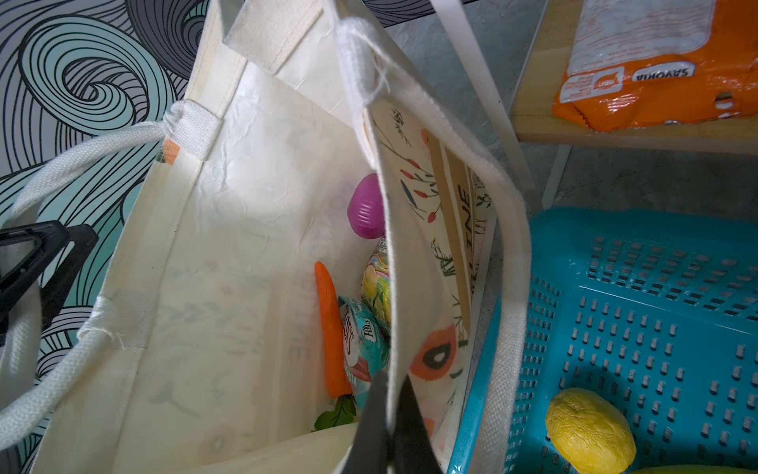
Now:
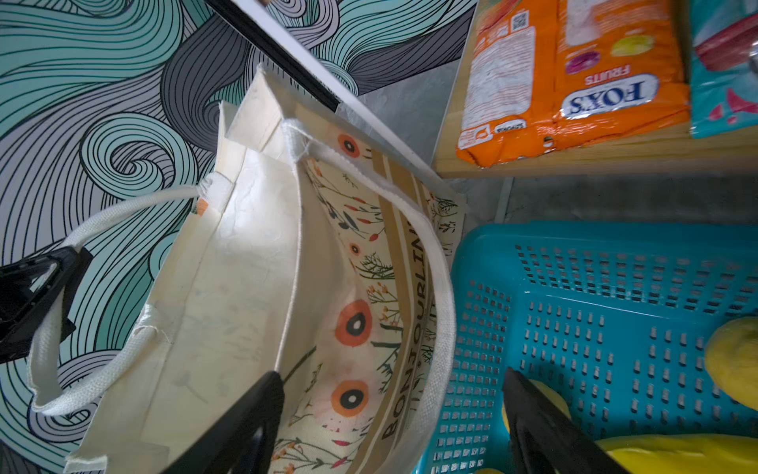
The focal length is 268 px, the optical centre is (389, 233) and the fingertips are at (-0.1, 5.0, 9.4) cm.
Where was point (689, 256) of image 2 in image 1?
out of view
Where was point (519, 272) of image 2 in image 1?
[581, 265]
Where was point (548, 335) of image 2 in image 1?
[601, 338]
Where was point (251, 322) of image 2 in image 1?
[249, 305]
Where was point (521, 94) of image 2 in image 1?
[692, 21]
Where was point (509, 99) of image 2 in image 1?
[668, 29]
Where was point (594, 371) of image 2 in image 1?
[657, 385]
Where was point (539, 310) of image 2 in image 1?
[592, 309]
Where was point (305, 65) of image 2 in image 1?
out of view
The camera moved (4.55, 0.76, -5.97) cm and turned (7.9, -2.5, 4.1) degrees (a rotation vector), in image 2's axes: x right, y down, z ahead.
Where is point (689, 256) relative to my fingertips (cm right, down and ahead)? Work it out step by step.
Same point in image 1: out of view, so can't triangulate
Depth ~ 17.3 cm
Right of the camera ~ 19.5 cm
Down from the camera ~ 1.4 cm
From the fingertips = (right, down, depth) - fingertips = (19.5, 1.4, 17.3) - (-0.1, 5.0, 9.4) = (19.6, -3.6, 7.9) cm
Between the fingers? no
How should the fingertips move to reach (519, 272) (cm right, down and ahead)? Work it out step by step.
Same point in image 1: (581, 265)
Lens distortion: small
With the camera's turn undone = (581, 265) rotated by (-7.9, 2.5, -4.1) degrees = (607, 290)
Parallax in x = 607 - 519 = 88 px
Pixels from centre = 607 - 389 = 218 px
Depth = (focal length * move right - pixels from centre * move ahead) / parallax = (268 * 4.55 - 218 * (-5.97)) / 88 = (1219.4 - (-1301.46)) / 88 = 2520.86 / 88 = 28.6 cm
Right of the camera ~ 13.8 cm
Down from the camera ~ 3.9 cm
From the fingertips = (right, down, depth) - fingertips = (13.8, 3.9, 28.6) - (-0.1, 5.0, 9.4) = (13.9, -1.1, 19.2) cm
Between the fingers? no
